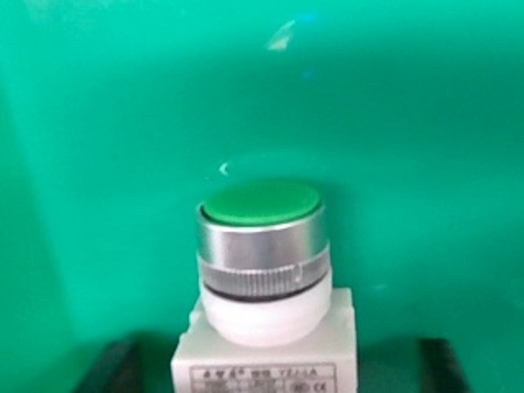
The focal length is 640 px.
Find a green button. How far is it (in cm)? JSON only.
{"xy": [266, 203], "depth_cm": 13.6}
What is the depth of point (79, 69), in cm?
14.0
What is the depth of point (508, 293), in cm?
15.3
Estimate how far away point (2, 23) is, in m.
0.137
